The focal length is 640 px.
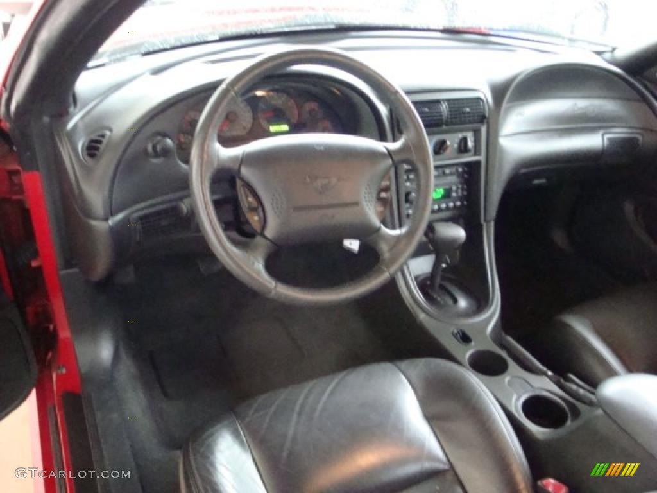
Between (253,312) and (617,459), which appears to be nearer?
(617,459)

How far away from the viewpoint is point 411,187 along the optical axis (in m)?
1.62

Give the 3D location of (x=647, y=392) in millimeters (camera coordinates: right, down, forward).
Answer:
(536, 245, 1068)

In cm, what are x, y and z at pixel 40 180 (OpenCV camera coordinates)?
(-58, -13, 129)

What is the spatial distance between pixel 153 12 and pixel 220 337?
0.94 metres

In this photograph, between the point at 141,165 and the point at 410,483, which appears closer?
the point at 410,483

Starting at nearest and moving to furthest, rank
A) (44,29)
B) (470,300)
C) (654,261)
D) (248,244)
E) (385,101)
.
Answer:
(44,29) < (248,244) < (385,101) < (470,300) < (654,261)

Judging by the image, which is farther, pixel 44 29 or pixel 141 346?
pixel 141 346

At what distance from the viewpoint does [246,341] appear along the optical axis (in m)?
1.95

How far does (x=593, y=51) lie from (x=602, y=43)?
0.06 meters

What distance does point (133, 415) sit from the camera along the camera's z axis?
160 cm

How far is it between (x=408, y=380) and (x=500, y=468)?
24 centimetres

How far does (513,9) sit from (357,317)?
3.62 ft

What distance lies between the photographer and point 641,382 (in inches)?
43.1

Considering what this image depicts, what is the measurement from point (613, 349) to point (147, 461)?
3.81 ft

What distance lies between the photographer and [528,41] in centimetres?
208

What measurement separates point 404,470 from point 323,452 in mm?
143

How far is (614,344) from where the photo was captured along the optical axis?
5.20 ft

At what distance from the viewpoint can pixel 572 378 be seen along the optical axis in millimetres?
1489

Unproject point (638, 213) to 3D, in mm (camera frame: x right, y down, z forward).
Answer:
(1085, -116, 2230)

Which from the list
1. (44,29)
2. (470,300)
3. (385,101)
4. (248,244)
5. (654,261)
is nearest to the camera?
(44,29)

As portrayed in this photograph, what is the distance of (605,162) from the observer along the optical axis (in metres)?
2.06

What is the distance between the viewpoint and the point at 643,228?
2215mm
